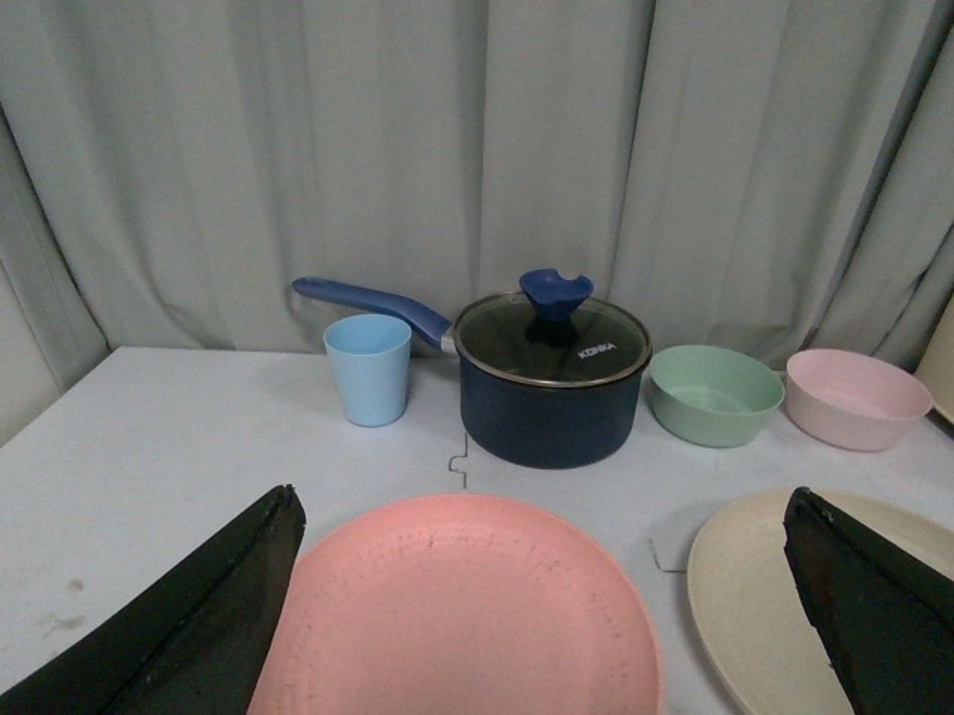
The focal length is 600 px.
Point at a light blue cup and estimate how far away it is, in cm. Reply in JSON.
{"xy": [365, 376], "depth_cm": 51.2}
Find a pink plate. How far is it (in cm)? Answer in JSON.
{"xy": [474, 604], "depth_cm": 38.2}
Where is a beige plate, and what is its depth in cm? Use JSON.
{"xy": [731, 624], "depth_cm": 36.7}
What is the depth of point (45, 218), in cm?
56.3
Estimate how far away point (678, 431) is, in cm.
53.7
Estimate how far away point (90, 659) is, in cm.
6.3
